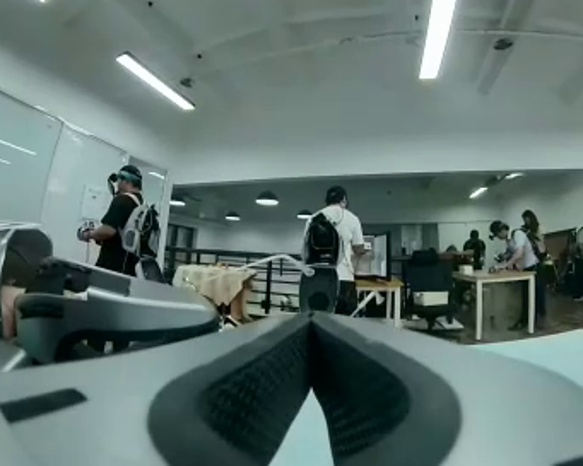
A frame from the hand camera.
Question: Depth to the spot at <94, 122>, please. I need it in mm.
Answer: ~3429 millimeters.

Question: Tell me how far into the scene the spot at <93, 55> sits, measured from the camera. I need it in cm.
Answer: ~292.0 centimeters.

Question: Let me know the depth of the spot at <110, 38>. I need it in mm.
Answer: ~2672 millimeters.

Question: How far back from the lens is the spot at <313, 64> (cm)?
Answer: ~334.2 centimeters.

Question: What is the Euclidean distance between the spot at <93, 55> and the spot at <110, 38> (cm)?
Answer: ~55.1 centimeters.

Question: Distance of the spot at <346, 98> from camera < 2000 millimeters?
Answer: No.

